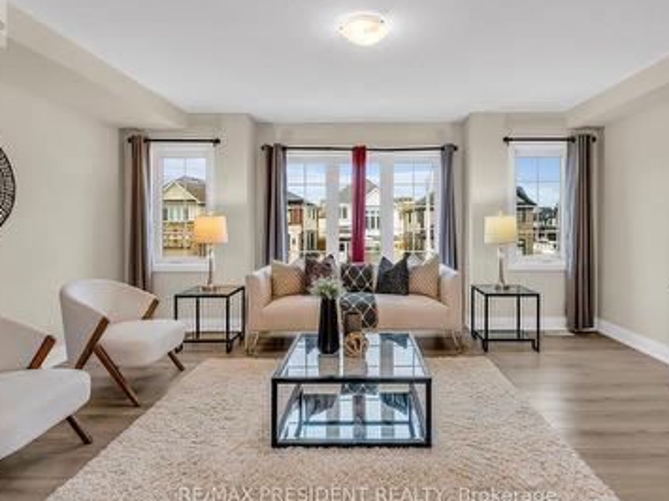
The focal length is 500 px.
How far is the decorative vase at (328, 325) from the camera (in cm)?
332.6
